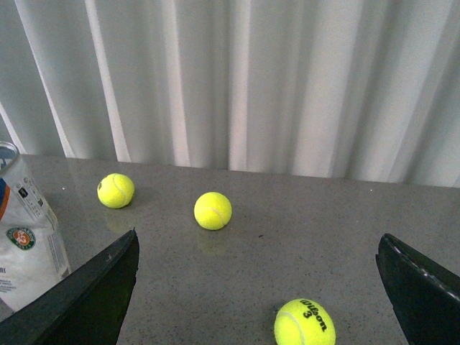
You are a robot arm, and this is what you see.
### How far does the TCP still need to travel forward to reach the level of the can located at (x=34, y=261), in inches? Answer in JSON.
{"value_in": 4.7}

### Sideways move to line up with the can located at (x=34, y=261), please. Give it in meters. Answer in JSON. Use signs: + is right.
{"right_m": -0.199}

